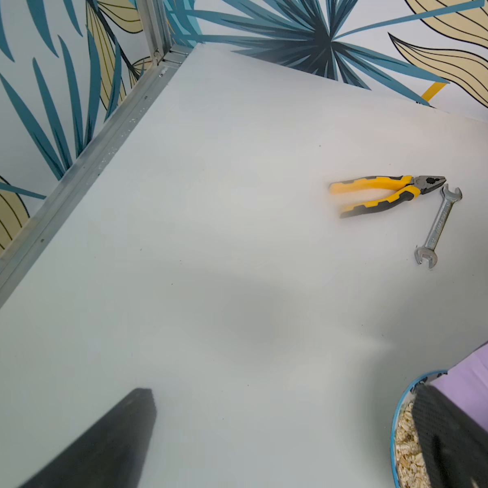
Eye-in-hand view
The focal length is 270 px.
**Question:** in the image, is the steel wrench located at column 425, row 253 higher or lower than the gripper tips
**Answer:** higher

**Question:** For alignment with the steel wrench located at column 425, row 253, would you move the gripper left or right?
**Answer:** right

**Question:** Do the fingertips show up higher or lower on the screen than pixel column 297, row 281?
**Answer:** lower

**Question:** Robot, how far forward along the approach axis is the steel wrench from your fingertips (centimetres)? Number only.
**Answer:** 23.9

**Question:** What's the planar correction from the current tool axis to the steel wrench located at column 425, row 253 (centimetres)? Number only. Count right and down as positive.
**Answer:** 18.0, 7.9

